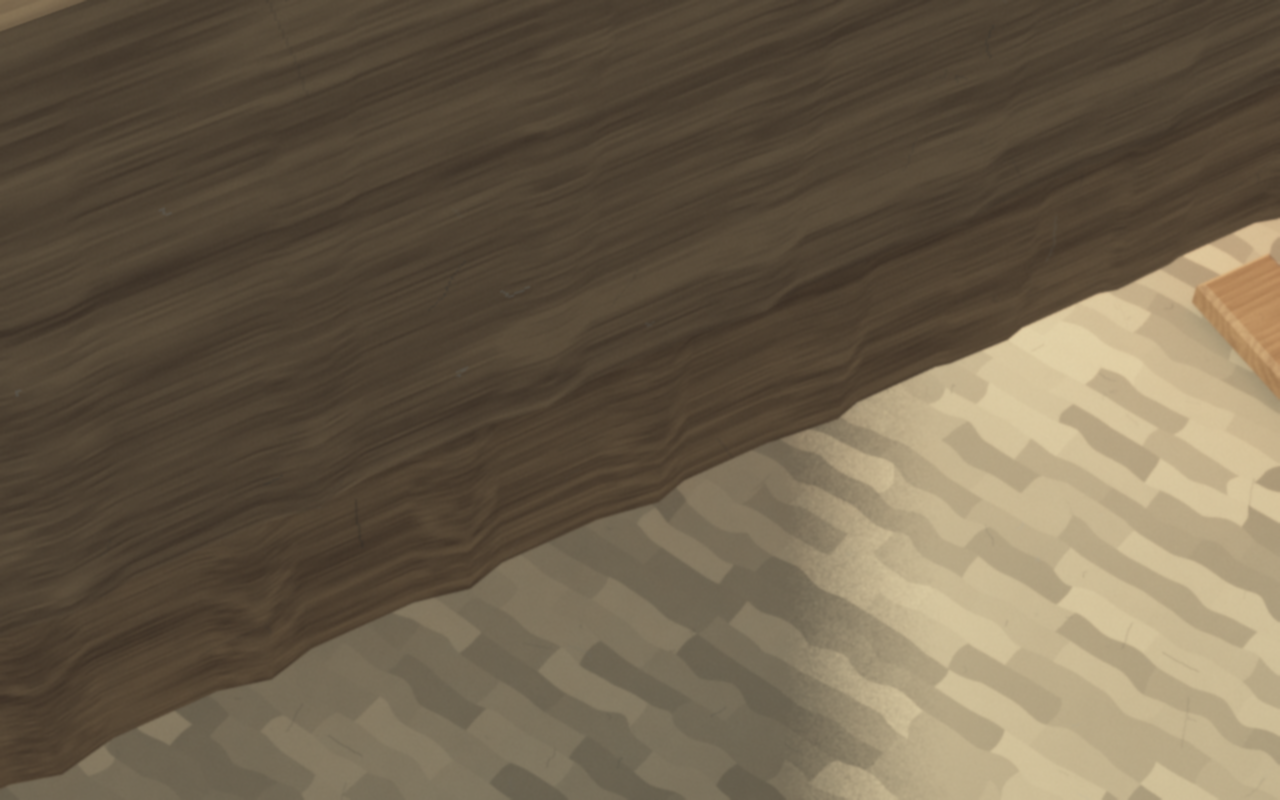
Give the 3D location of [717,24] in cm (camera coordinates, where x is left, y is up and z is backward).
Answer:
(-1.5, 7.2, -57.4)

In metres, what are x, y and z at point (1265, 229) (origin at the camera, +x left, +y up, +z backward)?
(-0.210, 0.057, -1.000)

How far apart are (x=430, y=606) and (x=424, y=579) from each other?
0.17 metres

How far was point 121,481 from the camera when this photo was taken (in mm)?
576

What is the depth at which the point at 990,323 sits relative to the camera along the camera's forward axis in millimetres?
784

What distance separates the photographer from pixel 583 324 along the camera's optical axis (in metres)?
0.62

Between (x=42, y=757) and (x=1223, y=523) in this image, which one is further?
(x=1223, y=523)

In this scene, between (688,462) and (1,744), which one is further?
(688,462)

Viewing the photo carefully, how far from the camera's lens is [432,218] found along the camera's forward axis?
1.868 ft

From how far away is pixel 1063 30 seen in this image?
637 millimetres

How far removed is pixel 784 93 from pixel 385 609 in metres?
0.20

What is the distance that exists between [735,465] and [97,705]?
288 millimetres

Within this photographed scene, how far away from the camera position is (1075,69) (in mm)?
651

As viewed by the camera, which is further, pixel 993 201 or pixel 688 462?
pixel 688 462

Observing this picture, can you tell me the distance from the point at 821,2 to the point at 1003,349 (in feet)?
1.29

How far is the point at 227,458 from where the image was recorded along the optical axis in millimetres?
588

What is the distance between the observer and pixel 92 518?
0.58m

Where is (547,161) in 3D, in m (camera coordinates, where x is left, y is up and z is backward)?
(0.018, 0.046, -0.574)

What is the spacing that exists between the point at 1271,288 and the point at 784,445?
0.17 meters

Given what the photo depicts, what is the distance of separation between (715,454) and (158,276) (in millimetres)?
248

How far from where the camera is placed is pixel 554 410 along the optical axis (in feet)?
2.31

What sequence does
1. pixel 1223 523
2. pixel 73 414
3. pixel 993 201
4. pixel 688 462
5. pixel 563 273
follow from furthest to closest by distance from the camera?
pixel 1223 523
pixel 688 462
pixel 993 201
pixel 563 273
pixel 73 414

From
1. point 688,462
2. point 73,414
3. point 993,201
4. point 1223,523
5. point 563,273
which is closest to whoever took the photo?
point 73,414
